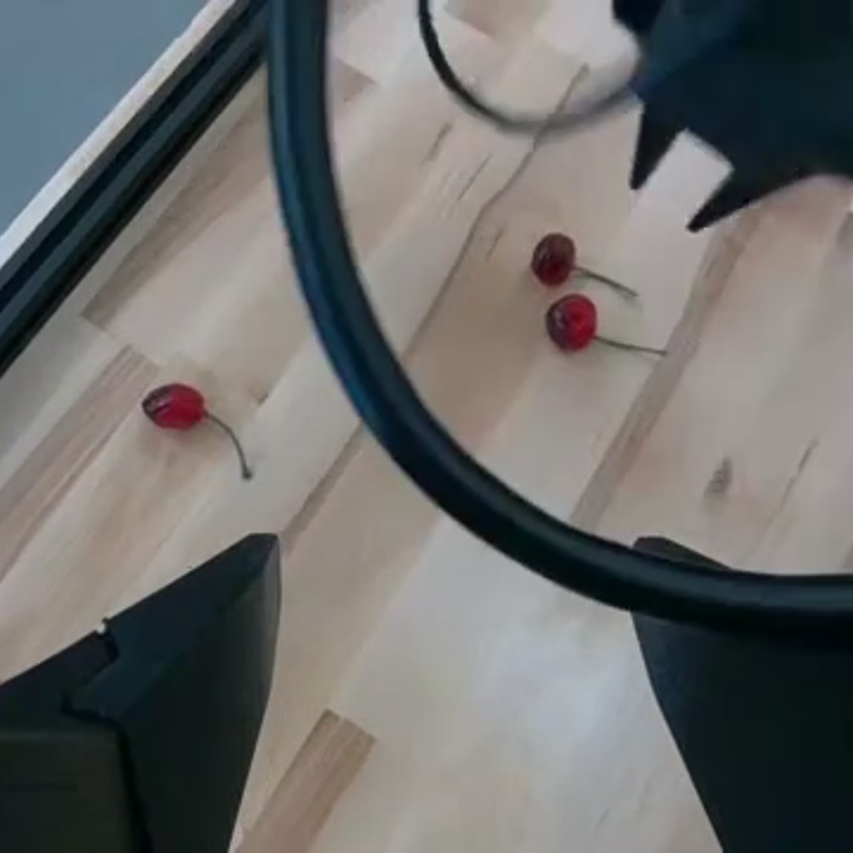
Question: Which side edge of the frame is the red cherry located at (574, 311) farthest from: left or right?
Answer: left

Question: Suppose something hits the stem located at (216, 418) on the side opposite the red cherry located at (574, 311). Does the stem located at (216, 418) move left or right in the image?
Answer: right

